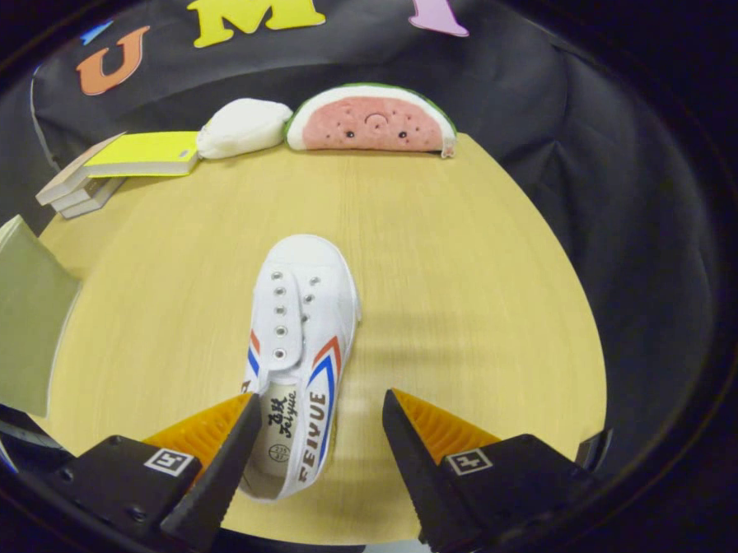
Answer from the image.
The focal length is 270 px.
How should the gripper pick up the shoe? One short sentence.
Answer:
Grip it gently by its sides so the soft fabric isn't crushed.
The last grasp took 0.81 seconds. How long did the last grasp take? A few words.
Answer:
0.81 seconds
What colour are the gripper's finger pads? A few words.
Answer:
Orange
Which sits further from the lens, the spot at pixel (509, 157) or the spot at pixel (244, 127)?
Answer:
spot at pixel (509, 157)
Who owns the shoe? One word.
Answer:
Unknown
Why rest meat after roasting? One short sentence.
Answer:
Resting helps the meat keep its juices when it is sliced.
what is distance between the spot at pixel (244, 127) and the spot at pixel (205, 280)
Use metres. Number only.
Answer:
0.334
